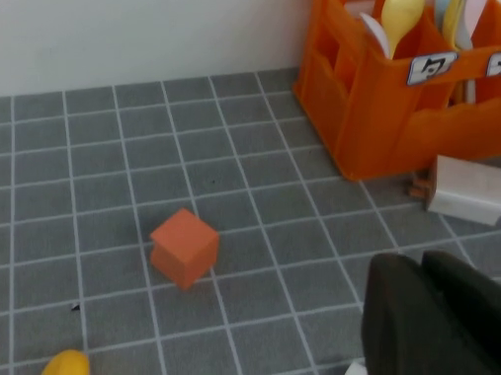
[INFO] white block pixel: (466, 191)
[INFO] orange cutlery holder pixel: (362, 129)
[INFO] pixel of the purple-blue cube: Purple-blue cube not visible
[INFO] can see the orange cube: Yes
